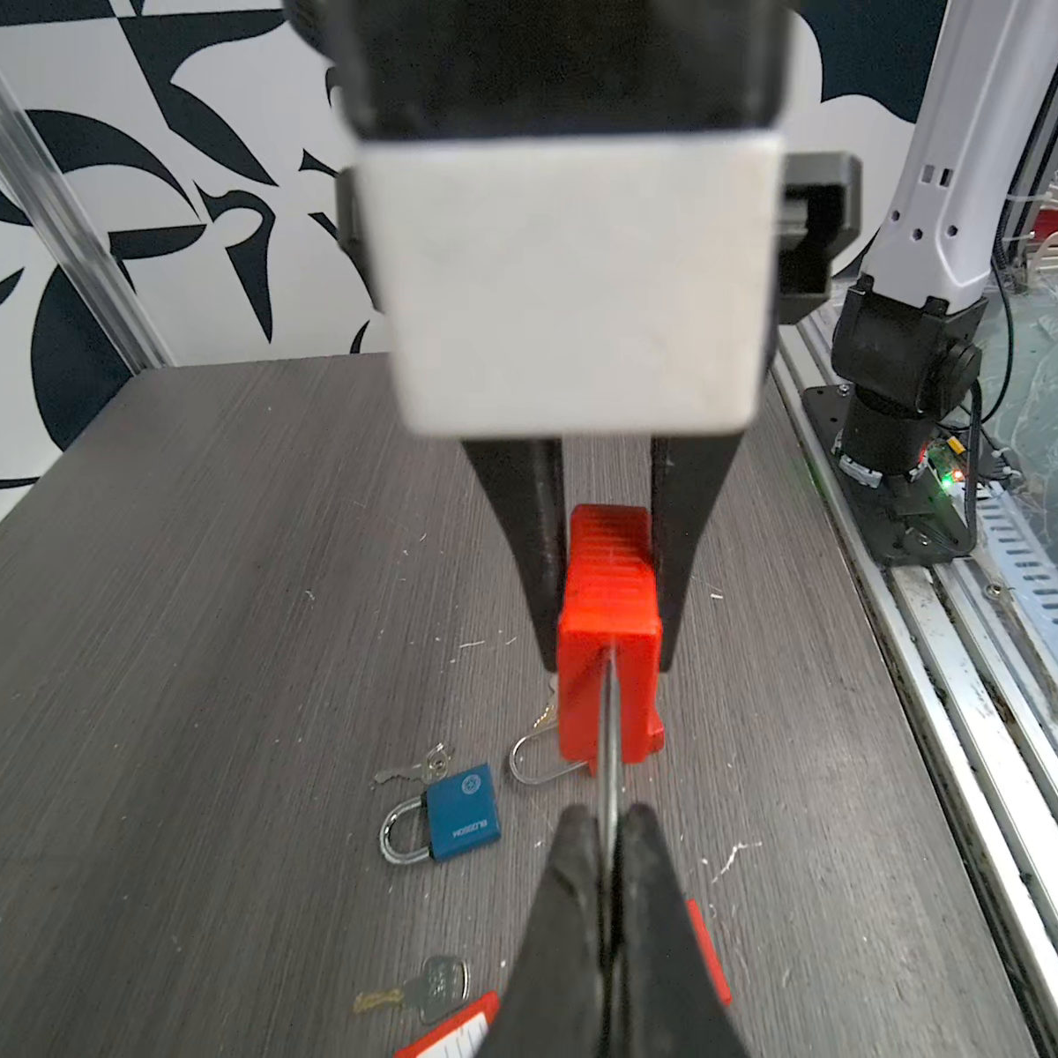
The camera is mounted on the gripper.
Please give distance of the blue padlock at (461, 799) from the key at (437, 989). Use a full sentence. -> The blue padlock at (461, 799) and the key at (437, 989) sit about 3.0 inches from each other.
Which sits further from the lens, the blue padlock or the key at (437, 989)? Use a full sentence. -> Comparing how far the key at (437, 989) and the blue padlock are from the camera, the farther is the blue padlock.
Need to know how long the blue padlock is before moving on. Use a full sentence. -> The true length of the blue padlock, not its pixel size, is 2.7 inches.
